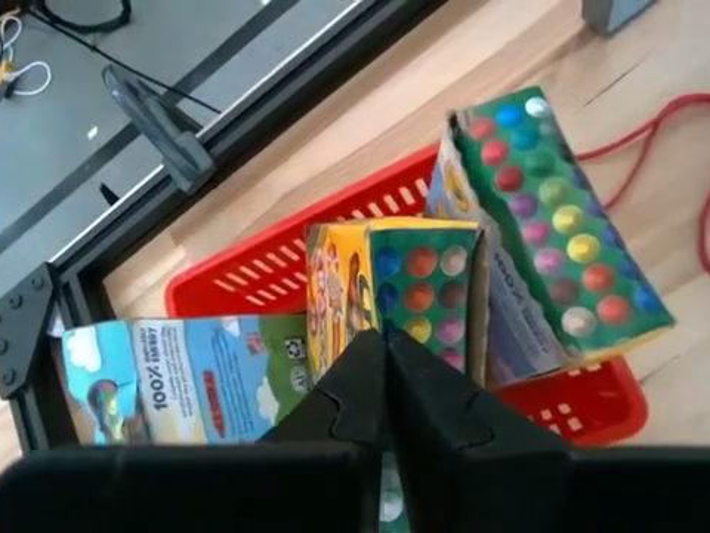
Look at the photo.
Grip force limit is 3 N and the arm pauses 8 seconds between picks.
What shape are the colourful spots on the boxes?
Round dots
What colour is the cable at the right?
Red
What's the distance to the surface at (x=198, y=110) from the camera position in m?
1.383 meters
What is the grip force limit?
The grip force limit is 3 N.
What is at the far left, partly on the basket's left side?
It is a mostly blue printed carton with "100%" on it.
